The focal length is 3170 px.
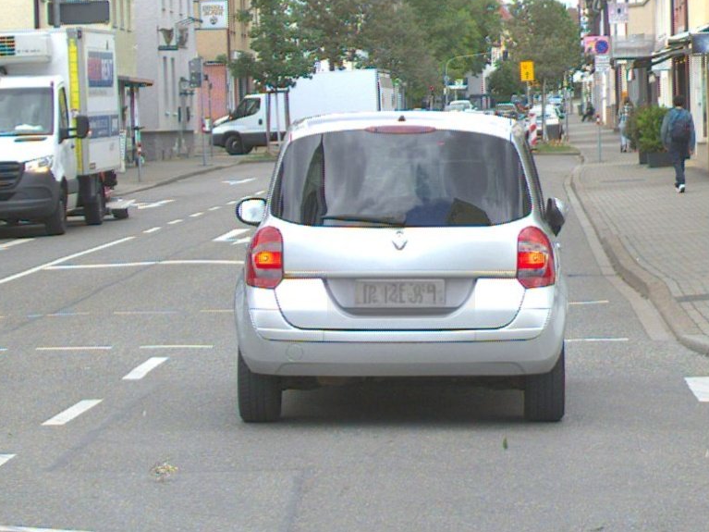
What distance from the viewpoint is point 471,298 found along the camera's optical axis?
15014mm

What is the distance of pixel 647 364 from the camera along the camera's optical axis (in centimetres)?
1968

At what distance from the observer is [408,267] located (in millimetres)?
14985

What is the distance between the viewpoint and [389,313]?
1503cm

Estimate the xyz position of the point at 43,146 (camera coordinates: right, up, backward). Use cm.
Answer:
(-432, 165, -4426)

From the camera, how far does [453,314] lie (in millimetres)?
14989

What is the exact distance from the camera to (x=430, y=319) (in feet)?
49.0

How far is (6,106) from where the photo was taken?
153 feet

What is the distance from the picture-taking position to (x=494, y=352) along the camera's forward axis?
49.0ft

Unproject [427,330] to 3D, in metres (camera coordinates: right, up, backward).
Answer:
(0.35, -0.30, -14.95)

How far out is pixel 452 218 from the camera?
49.3 feet
